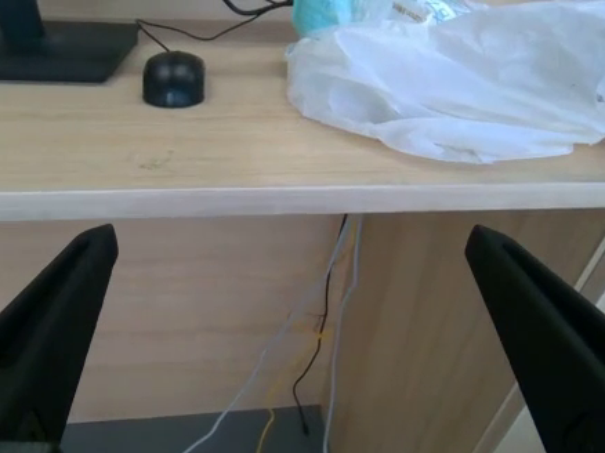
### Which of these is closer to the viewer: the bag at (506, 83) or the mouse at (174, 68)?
the bag

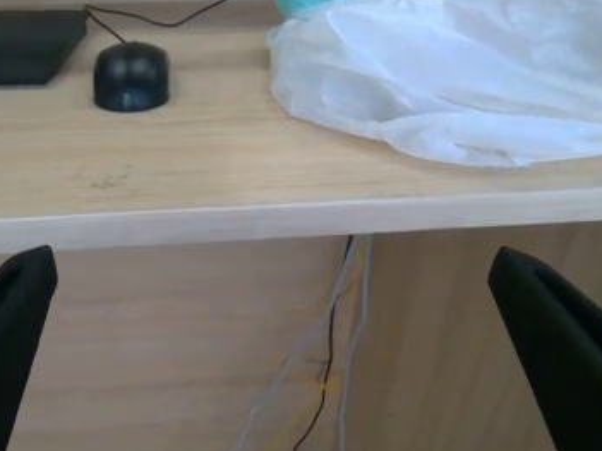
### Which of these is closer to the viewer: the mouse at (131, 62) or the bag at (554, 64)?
the bag

